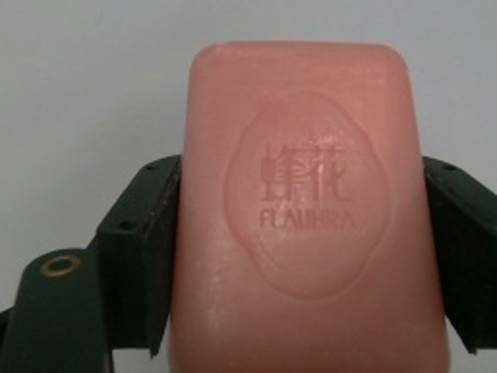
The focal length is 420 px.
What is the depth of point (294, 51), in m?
0.089
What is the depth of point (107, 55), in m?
0.180
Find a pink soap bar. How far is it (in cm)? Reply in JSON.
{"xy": [306, 302], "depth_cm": 7.3}
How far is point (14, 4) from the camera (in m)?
0.190
